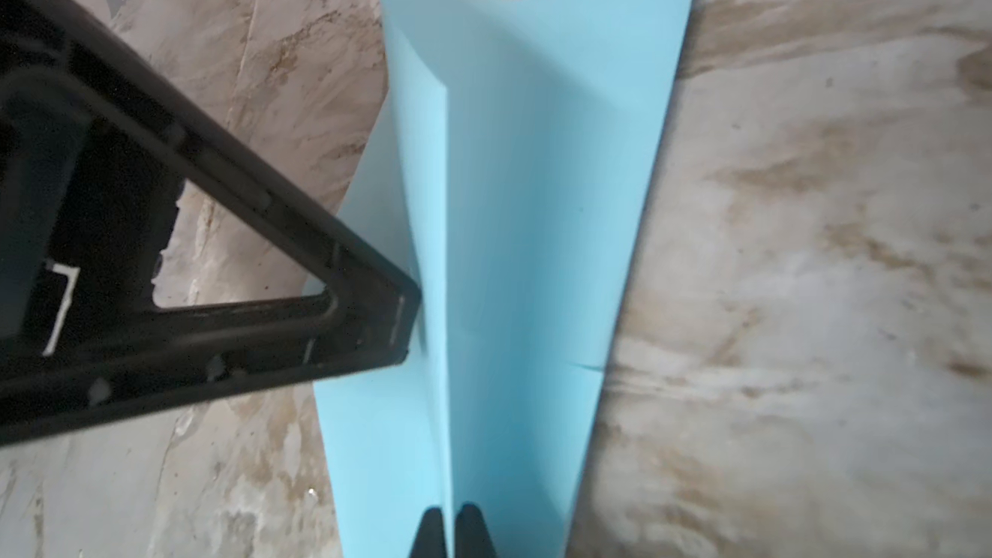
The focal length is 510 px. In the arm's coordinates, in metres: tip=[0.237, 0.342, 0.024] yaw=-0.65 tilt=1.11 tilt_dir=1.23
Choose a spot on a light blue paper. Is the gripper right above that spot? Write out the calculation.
Light blue paper: pixel (590, 44)
Spot straight below the gripper: (471, 536)
Offset right in the image ≈ 0.043 m
Offset up in the image ≈ 0.098 m
Image right, in the arm's axes = (cos(yaw), sin(yaw)) = (cos(-0.65), sin(-0.65)) = (0.796, -0.605)
Image up, in the arm's axes = (-sin(yaw), cos(yaw)) = (0.605, 0.796)
Move = offset right × image right + offset up × image up = 0.043 × (0.796, -0.605) + 0.098 × (0.605, 0.796) = (0.094, 0.052) m
Target = tip + move = (0.237, 0.342) + (0.094, 0.052) = (0.331, 0.394) m
Length of the move = √(0.094² + 0.052²) = 0.107 m
Lined up (within 0.02 m)? 0.107 ≥ 0.02, so no
